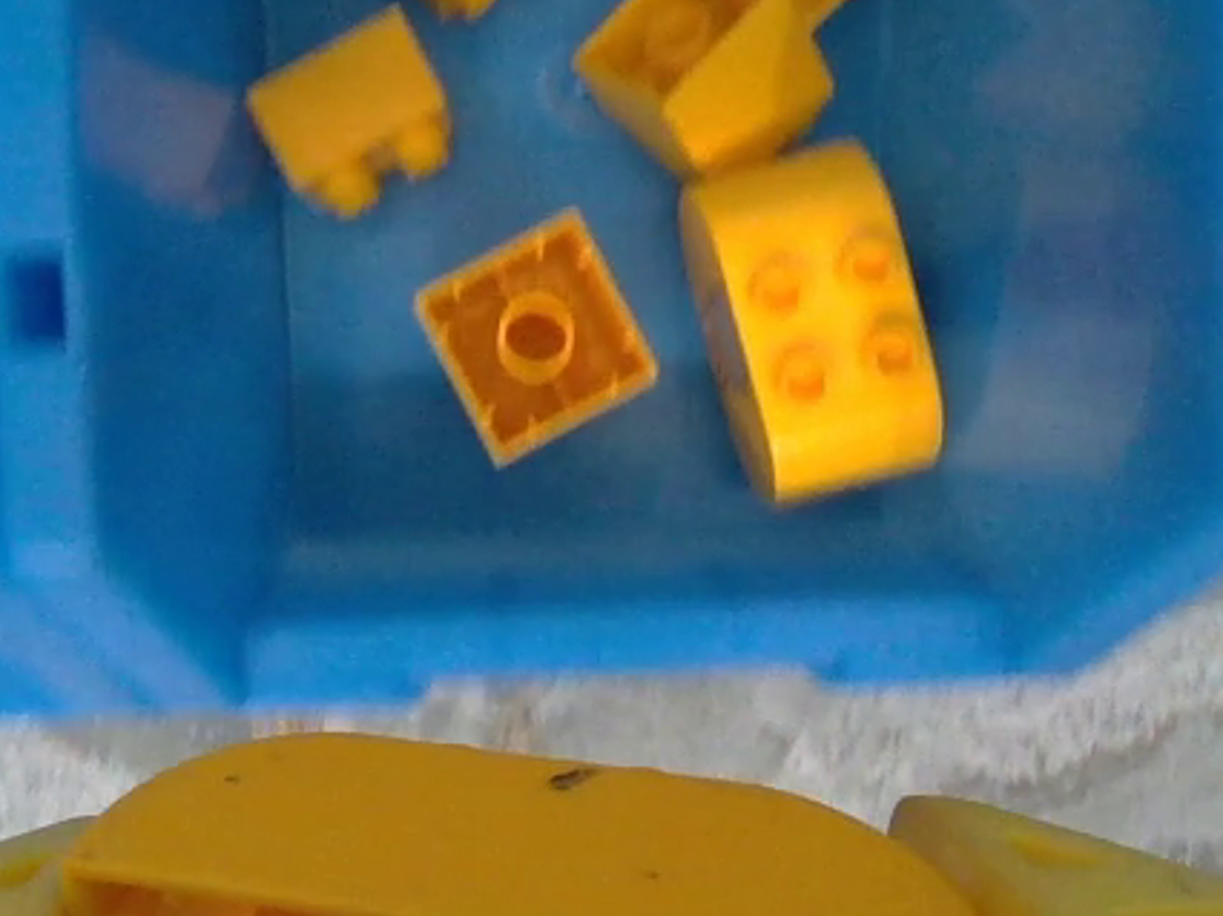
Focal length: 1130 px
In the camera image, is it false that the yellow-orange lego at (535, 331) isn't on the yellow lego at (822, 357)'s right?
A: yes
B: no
B
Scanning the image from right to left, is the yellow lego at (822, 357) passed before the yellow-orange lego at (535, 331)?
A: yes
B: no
A
